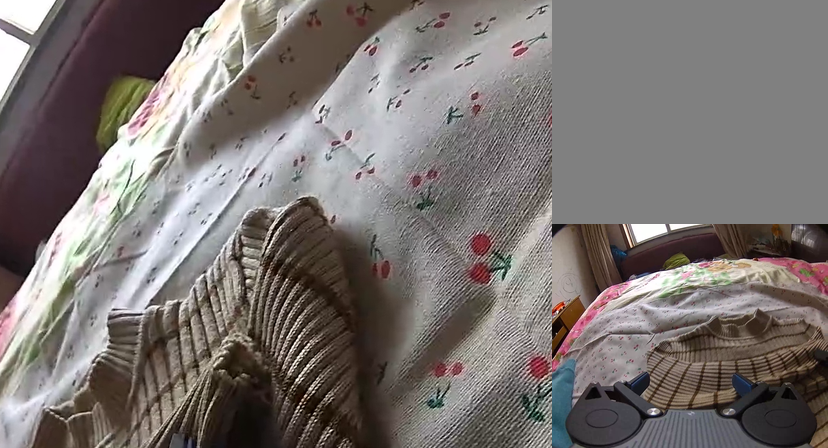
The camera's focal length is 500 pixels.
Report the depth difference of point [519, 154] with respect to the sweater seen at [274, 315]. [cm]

-3.0

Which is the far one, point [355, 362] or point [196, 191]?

point [196, 191]

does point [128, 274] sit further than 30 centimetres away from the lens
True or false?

True

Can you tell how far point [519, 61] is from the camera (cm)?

14.6

